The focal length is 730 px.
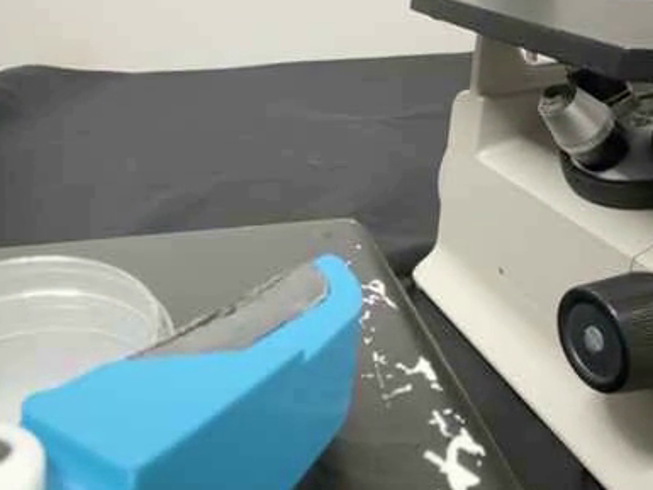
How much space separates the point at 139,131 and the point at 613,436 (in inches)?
21.89

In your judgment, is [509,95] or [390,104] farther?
[390,104]

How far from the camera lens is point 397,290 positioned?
9.29 inches

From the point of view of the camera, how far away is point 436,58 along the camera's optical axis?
981mm

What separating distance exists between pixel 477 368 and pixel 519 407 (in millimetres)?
32

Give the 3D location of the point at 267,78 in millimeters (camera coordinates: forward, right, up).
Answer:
(915, -74, 210)

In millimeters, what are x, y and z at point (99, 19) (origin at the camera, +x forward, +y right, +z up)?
(941, -302, 300)

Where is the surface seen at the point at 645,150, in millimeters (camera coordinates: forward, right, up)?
(324, 132, 41)

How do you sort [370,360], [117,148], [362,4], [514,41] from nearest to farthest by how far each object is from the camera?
1. [370,360]
2. [514,41]
3. [117,148]
4. [362,4]

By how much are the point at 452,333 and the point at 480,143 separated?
0.104 m

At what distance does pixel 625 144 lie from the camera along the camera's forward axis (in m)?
0.326

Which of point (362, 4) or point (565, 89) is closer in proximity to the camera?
point (565, 89)

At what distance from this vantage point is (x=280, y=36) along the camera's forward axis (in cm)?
97.1

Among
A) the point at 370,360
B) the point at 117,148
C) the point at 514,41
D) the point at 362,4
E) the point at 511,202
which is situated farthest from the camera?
the point at 362,4

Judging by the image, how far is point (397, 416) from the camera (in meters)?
0.184

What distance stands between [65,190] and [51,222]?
0.063 m

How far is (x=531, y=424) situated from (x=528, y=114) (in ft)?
0.517

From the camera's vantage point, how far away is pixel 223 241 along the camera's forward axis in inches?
10.34

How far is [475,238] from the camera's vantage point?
0.416 meters

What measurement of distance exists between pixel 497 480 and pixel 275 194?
440mm

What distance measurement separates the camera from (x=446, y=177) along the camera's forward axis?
43.8cm

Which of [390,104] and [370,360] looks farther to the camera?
[390,104]

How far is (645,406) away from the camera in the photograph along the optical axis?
1.026 feet
